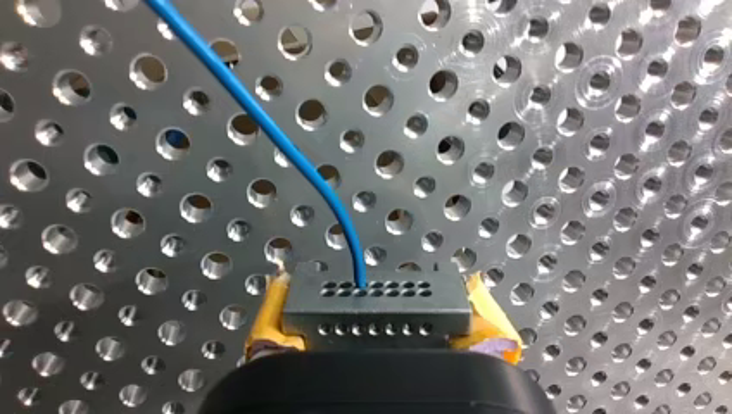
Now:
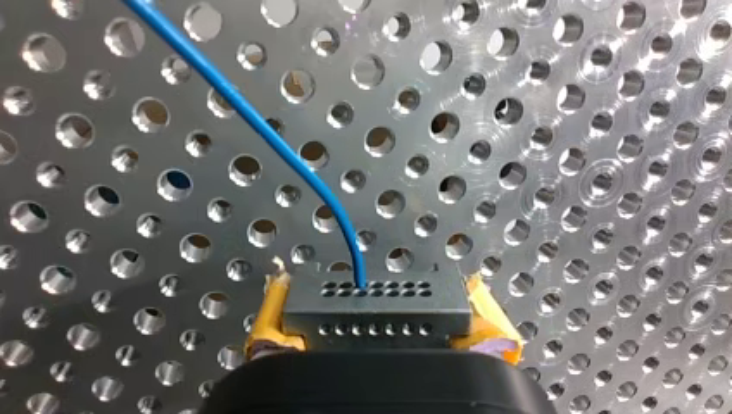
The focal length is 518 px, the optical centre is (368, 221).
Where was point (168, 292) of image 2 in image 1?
[169, 252]
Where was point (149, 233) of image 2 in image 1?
[149, 192]
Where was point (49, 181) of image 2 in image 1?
[48, 140]
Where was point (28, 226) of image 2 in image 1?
[28, 186]
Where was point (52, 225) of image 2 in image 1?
[52, 184]
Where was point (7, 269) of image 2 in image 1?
[8, 229]
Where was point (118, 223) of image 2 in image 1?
[118, 182]
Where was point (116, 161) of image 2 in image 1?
[115, 118]
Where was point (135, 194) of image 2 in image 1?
[134, 153]
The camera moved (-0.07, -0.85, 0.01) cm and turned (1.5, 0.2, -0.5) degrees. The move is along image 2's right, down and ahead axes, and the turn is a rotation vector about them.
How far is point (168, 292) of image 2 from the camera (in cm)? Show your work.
In image 1: (169, 252)
Lens distortion: small
Corrected for the turn = (169, 252) rotated by (-1.5, -0.2, 0.5) degrees = (166, 264)
Parallax in y = 264 - 292 = -28 px
Pixels from centre = 264 - 221 = 43 px
Depth = (focal length · move down - pixels from centre · move ahead) / parallax = (518 · (-0.85) - 43 · 0.01) / (-28) = (-440.3 - 0.43) / (-28) = -440.73 / (-28) = 15.7 cm
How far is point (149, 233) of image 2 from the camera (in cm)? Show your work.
In image 1: (149, 192)
Lens distortion: small
Corrected for the turn = (149, 192) rotated by (-1.5, -0.2, 0.5) degrees = (147, 204)
Parallax in y = 204 - 233 = -29 px
Pixels from centre = 204 - 221 = -17 px
Depth = (focal length · move down - pixels from centre · move ahead) / parallax = (518 · (-0.85) - (-17) · 0.01) / (-29) = (-440.3 - (-0.17)) / (-29) = -440.13 / (-29) = 15.2 cm
